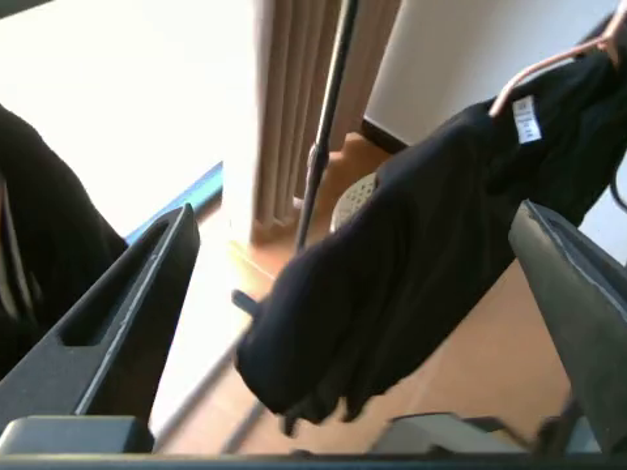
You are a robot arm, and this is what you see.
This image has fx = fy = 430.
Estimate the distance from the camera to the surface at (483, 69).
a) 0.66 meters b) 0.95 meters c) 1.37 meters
c)
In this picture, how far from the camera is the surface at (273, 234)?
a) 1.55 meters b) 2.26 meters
a)
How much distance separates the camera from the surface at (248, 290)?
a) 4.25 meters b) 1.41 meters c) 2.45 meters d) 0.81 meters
b)
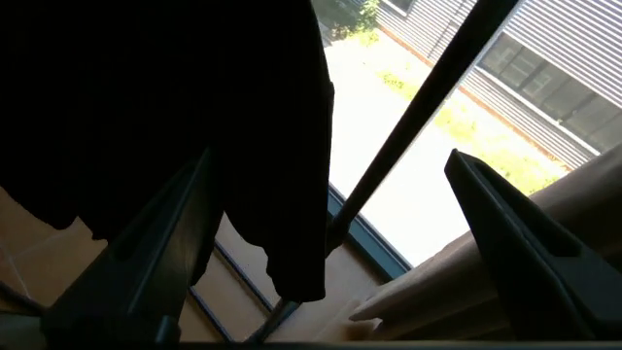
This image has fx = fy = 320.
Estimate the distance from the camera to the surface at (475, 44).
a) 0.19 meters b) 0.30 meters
a)
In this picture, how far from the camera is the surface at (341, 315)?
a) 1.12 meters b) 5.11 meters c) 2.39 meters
a)
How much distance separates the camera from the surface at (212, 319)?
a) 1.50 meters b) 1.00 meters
b)
